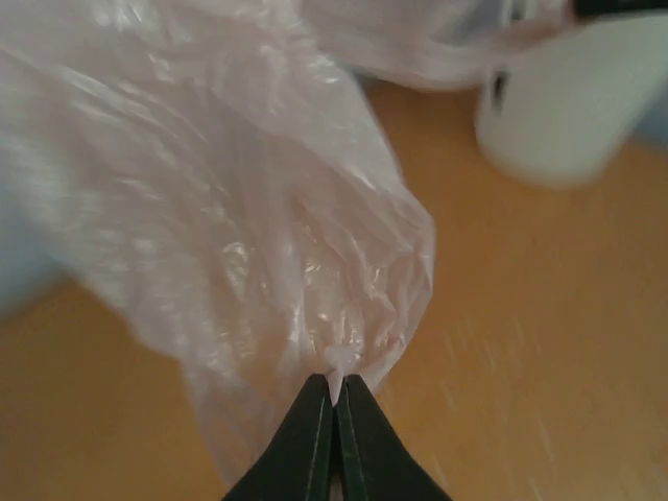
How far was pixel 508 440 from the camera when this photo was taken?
0.353 m

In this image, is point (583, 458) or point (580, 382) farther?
point (580, 382)

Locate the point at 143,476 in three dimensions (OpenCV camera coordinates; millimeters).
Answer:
(-155, 186, 335)

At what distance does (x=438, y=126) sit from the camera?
24.49 inches

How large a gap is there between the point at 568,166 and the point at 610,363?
270 mm

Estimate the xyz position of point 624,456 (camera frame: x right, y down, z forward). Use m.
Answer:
(0.251, 0.175, 0.345)

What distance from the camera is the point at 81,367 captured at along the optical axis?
391mm

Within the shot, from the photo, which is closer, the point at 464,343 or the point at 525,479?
the point at 525,479

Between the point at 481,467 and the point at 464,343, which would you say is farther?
the point at 464,343

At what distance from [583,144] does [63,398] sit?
0.641 m

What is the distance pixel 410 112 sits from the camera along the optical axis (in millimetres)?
645

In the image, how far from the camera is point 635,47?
0.405 meters

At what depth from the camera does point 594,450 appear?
1.140 ft

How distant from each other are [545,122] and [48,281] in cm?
61.0

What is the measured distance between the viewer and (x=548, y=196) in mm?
533

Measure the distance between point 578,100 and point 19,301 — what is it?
2.159ft

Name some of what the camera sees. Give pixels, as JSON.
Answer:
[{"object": "bag", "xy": [241, 209]}]

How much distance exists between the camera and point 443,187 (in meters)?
0.542
